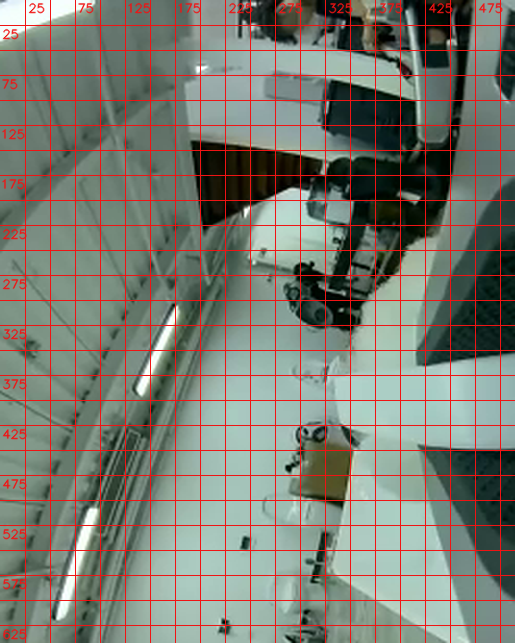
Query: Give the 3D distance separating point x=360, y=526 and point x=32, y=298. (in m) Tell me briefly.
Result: Close to 2.56 metres.
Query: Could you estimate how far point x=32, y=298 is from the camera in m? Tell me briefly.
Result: It's about 2.00 metres away.
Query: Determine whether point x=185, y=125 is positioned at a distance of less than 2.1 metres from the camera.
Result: No.
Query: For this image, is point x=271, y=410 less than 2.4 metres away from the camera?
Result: No.
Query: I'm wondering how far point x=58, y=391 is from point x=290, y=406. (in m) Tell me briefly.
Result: My estimate is 2.95 metres.
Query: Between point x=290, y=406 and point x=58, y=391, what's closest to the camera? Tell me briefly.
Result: It looks like point x=58, y=391 is nearer.
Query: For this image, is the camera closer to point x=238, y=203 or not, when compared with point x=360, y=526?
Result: No.
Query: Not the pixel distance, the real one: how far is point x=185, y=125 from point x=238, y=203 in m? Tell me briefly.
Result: 1.68 metres or so.
